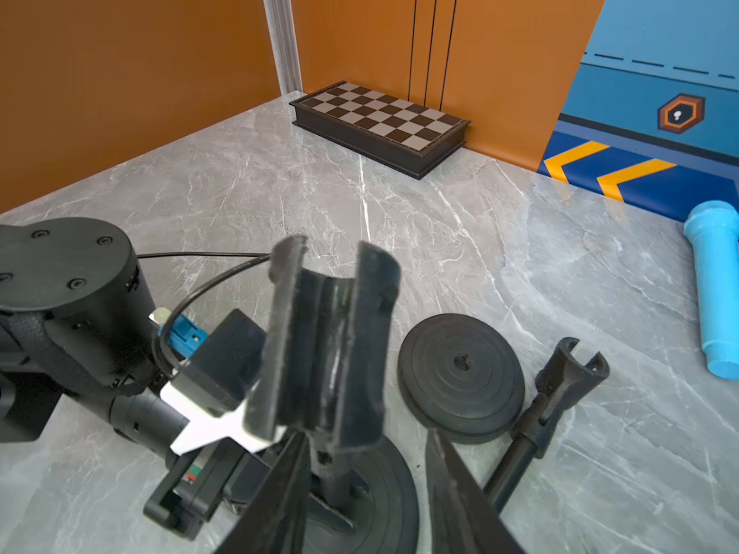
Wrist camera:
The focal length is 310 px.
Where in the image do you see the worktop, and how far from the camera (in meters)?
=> (415, 215), 0.44 m
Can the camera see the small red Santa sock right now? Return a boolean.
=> False
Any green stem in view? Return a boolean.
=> False
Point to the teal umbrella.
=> I can't answer that: there isn't a teal umbrella in the photo.
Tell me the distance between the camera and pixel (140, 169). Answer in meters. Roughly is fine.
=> 0.53 m.
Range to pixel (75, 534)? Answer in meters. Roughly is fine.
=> 0.22 m.
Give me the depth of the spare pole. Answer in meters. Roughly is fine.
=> 0.23 m.
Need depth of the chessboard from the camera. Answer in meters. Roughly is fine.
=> 0.56 m.
